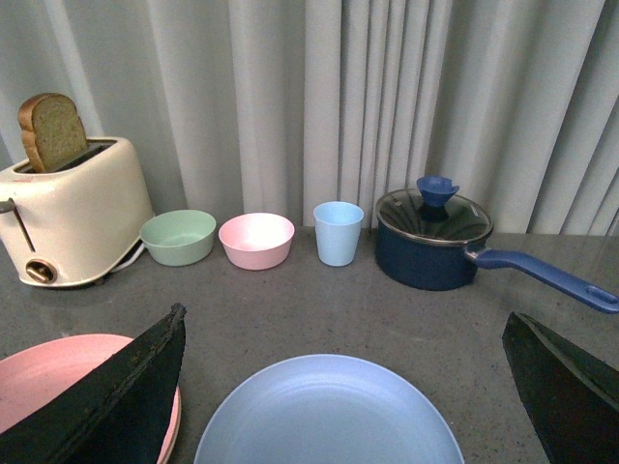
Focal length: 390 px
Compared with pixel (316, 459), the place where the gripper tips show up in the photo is higher.
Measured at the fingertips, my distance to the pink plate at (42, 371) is 0.43 m.
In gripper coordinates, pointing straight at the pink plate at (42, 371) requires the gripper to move down.
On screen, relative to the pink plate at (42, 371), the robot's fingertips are higher.
